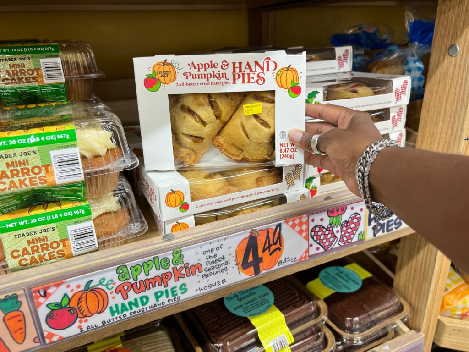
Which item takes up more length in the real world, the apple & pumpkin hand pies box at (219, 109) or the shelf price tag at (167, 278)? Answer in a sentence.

Regardless of how they appear in the image, the bigger of the apple & pumpkin hand pies box at (219, 109) and the shelf price tag at (167, 278) is the shelf price tag.

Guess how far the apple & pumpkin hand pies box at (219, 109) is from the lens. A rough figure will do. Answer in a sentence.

Looking through the camera, the apple & pumpkin hand pies box at (219, 109) is about 21 inches away.

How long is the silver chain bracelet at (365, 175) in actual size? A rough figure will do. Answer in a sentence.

The longest visible dimension of the silver chain bracelet at (365, 175) is 3 inches.

